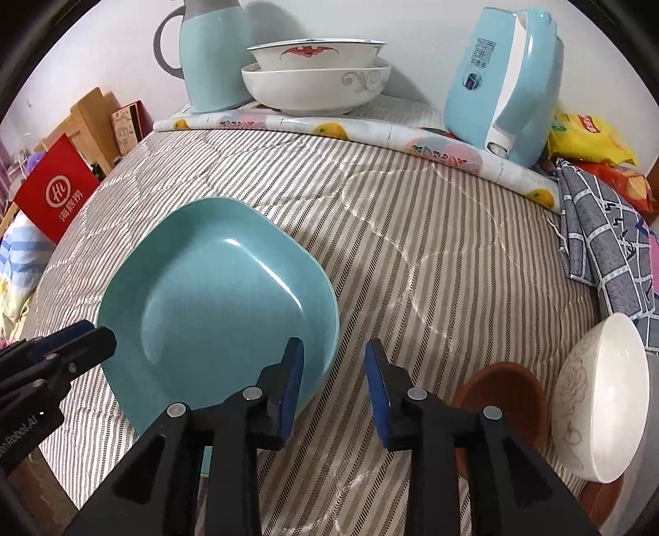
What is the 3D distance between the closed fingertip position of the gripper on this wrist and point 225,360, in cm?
6.7

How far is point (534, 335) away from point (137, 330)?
0.292m

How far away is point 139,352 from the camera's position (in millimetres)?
129

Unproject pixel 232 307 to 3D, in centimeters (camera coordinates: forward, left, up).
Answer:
(14.5, 6.3, -1.6)

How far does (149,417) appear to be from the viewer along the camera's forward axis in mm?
109

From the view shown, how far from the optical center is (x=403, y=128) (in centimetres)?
22.4

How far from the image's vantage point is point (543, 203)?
20.4cm

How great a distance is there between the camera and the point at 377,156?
0.239m

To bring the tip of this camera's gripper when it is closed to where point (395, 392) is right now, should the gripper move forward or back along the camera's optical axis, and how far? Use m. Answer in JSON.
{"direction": "back", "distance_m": 0.049}

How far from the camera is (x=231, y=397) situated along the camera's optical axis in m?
0.075

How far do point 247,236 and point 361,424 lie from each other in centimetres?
13.2

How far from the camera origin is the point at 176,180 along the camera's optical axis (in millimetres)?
235

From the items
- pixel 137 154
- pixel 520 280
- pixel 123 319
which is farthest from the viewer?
pixel 137 154

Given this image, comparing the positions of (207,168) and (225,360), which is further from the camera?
(207,168)

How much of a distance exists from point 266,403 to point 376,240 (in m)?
0.145

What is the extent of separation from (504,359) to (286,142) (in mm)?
299

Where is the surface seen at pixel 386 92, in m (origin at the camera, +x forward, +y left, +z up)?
(0.337, -0.086, 0.319)

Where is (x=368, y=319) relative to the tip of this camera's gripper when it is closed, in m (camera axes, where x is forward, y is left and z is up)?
(0.030, -0.020, 0.012)

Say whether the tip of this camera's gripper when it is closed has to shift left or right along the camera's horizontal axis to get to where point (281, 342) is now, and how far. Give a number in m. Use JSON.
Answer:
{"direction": "left", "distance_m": 0.031}

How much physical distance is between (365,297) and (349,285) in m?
0.014

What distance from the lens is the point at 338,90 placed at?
0.698 ft

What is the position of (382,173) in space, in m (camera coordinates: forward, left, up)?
(0.225, -0.045, 0.103)

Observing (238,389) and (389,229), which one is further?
(389,229)

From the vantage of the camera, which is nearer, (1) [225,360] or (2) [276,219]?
(1) [225,360]

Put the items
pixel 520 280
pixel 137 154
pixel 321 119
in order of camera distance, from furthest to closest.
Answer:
pixel 137 154, pixel 321 119, pixel 520 280

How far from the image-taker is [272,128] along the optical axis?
0.258m

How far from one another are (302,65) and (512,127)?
0.229 metres
